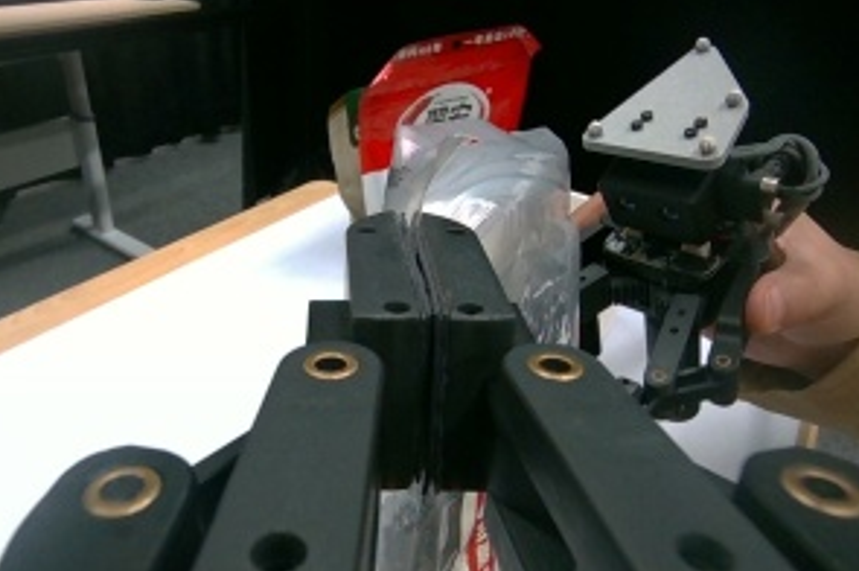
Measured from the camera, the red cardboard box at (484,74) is 19.7in away.
